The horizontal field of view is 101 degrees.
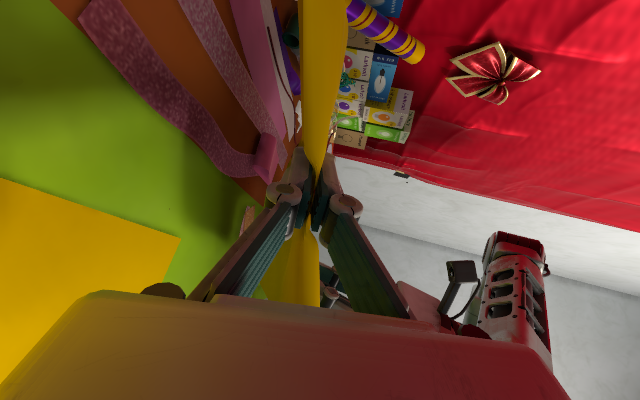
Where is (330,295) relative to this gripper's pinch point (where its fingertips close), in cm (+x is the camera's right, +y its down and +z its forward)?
(1.6, 11.4, 10.2)

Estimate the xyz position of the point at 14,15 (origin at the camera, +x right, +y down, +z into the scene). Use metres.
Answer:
(-0.085, -0.051, 0.074)

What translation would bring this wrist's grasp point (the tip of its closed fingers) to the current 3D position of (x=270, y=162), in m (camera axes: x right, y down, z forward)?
(-0.041, -0.020, 0.078)

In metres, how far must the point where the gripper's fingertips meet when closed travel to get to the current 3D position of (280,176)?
0.179

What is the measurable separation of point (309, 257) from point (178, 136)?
10.0cm

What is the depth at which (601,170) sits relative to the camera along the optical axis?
0.560m

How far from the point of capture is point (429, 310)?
29.7cm

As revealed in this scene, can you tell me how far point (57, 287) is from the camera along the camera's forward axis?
0.334 ft

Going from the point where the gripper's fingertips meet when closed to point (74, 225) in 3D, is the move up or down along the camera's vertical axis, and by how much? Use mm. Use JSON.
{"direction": "down", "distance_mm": 26}

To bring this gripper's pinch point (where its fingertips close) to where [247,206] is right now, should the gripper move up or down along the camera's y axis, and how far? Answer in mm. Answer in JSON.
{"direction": "down", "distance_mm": 22}

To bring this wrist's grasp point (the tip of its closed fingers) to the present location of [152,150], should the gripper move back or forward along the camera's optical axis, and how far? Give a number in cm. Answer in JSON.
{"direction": "back", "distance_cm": 3.9}

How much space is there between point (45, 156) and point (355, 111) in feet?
1.489

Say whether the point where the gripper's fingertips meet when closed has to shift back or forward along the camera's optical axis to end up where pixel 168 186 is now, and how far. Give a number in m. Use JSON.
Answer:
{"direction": "back", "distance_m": 0.023}

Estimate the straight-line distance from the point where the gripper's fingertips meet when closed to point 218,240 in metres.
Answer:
0.110

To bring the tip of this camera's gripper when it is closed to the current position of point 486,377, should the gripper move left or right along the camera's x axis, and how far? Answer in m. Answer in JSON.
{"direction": "right", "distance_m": 0.037}

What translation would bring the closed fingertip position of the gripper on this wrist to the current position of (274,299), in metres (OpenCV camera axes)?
(-0.030, 0.094, 0.038)

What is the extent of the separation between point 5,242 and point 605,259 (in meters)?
1.670

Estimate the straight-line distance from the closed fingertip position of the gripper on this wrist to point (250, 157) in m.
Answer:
0.092

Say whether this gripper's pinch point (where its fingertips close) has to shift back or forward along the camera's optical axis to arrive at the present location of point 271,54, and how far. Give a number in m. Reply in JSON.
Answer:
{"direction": "forward", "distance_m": 0.058}

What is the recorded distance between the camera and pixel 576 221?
2.777ft
